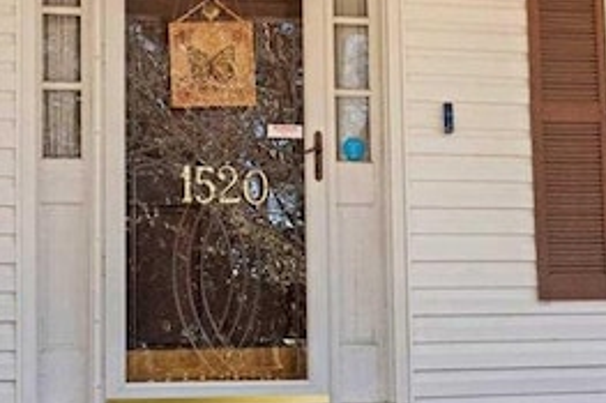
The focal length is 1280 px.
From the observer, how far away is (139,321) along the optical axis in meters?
4.65

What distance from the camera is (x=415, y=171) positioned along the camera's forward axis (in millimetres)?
4910

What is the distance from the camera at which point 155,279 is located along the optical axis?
184 inches

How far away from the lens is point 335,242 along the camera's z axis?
4.84m

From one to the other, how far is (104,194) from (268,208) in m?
0.63

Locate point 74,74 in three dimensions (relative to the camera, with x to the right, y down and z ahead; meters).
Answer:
(-0.84, -0.46, 4.64)

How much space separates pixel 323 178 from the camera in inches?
190

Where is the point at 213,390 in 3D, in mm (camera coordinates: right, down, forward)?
(-329, 691, 4665)

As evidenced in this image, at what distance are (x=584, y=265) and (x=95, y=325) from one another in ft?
6.28

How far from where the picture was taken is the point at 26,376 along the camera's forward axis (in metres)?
4.48

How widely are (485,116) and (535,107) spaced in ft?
0.68

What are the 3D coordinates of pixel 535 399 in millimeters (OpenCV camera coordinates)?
(896, 765, 4989)

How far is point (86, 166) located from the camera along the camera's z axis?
4.61 m

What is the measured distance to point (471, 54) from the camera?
16.4ft

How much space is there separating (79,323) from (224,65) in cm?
110

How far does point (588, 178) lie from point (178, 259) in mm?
1651

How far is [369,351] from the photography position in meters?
4.88

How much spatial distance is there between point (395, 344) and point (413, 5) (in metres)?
1.30
